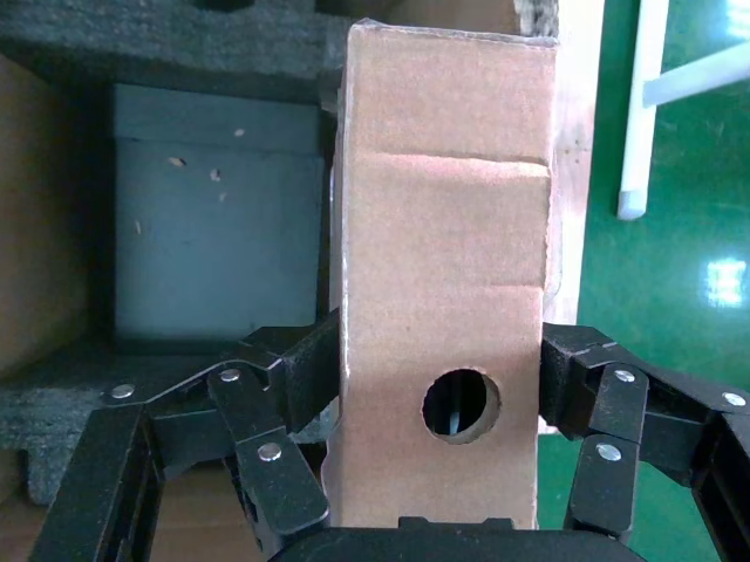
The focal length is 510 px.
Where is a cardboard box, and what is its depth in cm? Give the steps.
Pixel: (443, 166)
Endpoints: (343, 272), (544, 282)
Size in pixels = √((544 − 343)² + (282 − 272)²) = 201 px
Actual size ≈ 5.1 cm
Depth = focal length × actual size ÷ size in pixels = 510 × 5.1 ÷ 201 = 12.9 cm
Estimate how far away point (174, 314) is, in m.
0.44
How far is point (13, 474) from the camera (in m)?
0.36
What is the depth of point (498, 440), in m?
0.13
